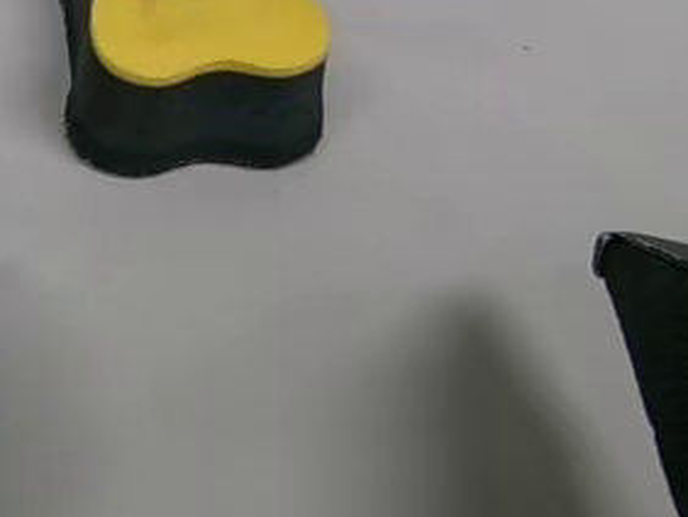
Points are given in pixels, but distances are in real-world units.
- How far is the spot at [211, 491] to the spot at [430, 432]?
- About 1.0 inches
- How far is the spot at [237, 471] to the spot at [120, 106]?
- About 1.9 inches
- How far is the spot at [230, 454] to the spot at [186, 413]?
- About 0.3 inches
- How far does the spot at [186, 413] lie from the point of view of this shot?
- About 4.2 inches
